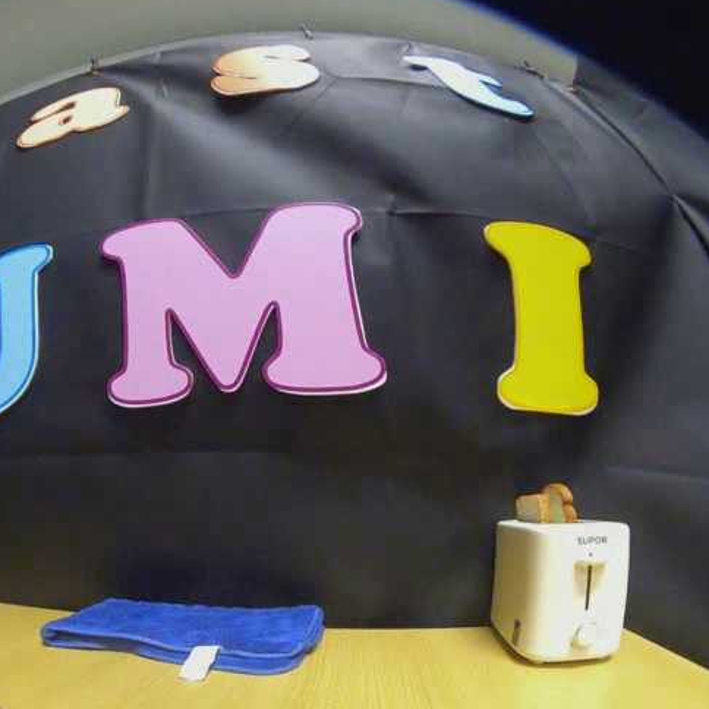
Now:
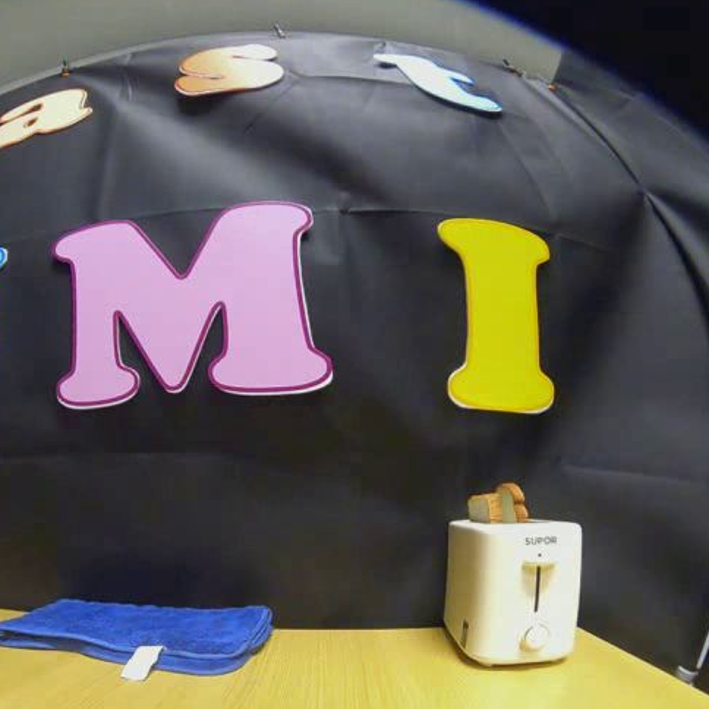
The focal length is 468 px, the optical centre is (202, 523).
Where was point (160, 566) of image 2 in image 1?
[212, 565]
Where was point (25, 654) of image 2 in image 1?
[77, 654]
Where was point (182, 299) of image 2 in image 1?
[234, 298]
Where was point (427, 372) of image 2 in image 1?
[477, 374]
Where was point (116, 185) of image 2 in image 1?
[160, 183]
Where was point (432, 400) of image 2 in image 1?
[483, 401]
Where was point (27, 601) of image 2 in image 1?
[75, 601]
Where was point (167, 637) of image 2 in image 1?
[222, 637]
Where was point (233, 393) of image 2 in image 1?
[288, 393]
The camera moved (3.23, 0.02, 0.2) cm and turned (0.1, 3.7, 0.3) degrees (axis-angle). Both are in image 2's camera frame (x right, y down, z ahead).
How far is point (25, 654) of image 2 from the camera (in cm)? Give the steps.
Same point in image 1: (77, 654)
Lens distortion: too large to triangulate
Depth: about 54.9 cm
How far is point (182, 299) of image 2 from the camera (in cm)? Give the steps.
Same point in image 1: (234, 298)
Lens distortion: too large to triangulate
Depth: about 56.4 cm
